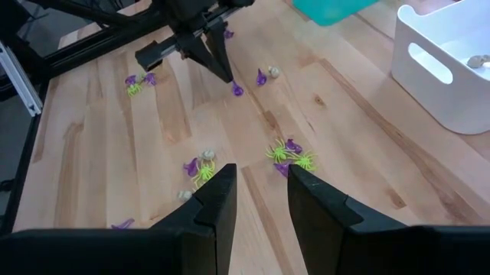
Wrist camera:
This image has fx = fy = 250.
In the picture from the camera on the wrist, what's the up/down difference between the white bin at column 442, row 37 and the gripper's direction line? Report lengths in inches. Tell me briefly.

Shift 2.5 inches up to line up.

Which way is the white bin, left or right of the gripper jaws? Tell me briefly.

I'd say right.

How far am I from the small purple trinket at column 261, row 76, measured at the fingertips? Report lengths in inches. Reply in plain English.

About 11.2 inches from the small purple trinket at column 261, row 76.

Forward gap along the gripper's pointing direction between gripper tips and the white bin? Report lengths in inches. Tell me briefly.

I'd say 9.1 inches.

